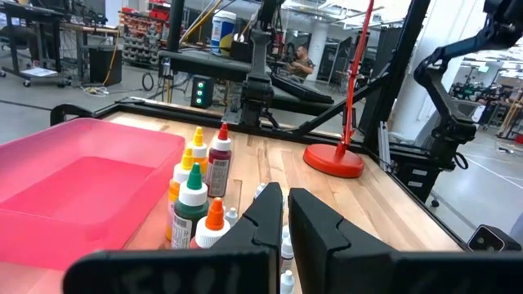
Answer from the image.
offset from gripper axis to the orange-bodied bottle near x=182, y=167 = 0.101 meters left, 0.064 meters down.
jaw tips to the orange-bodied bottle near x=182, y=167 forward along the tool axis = 0.171 meters.
